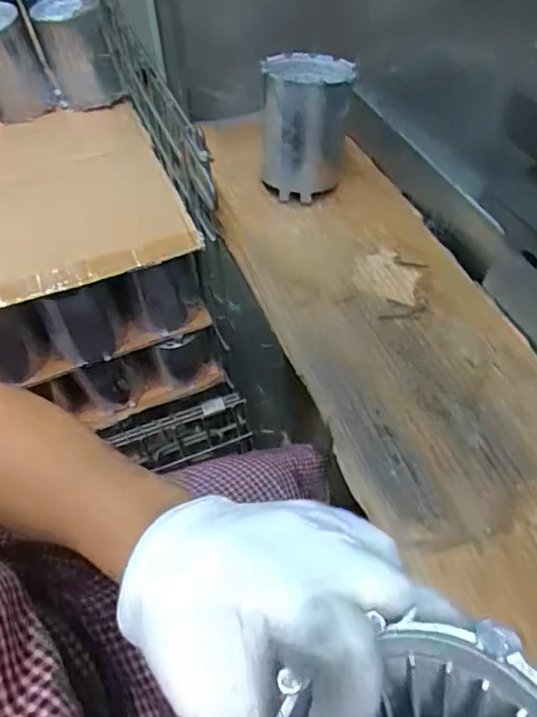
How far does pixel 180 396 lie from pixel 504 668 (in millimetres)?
647

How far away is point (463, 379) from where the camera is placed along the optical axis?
0.451 meters

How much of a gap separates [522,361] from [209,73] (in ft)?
2.584

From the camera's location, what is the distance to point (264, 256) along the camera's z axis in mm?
549

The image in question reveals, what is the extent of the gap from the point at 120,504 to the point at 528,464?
306 mm

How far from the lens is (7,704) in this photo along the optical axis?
0.231 m

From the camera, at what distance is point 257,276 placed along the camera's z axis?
54.0cm

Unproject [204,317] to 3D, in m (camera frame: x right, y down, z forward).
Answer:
(-0.082, -0.053, 0.682)

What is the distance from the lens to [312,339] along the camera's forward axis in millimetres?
468

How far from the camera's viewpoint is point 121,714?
350mm

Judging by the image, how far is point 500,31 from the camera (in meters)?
1.024

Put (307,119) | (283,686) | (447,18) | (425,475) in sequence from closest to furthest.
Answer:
1. (283,686)
2. (425,475)
3. (307,119)
4. (447,18)

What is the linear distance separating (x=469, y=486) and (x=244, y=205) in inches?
14.29

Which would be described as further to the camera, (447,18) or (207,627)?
(447,18)

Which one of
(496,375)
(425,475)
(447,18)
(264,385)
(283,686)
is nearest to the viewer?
(283,686)

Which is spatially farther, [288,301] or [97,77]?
[97,77]

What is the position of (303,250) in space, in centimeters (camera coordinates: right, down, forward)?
(3.5, -11.0, 53.9)

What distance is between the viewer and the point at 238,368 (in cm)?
141.3

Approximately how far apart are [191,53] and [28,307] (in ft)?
1.880

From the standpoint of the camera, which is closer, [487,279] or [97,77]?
[487,279]

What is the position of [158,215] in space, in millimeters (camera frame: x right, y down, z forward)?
(-165, -214, 791)

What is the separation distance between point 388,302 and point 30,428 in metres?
0.329

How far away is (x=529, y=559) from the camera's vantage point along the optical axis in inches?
14.39
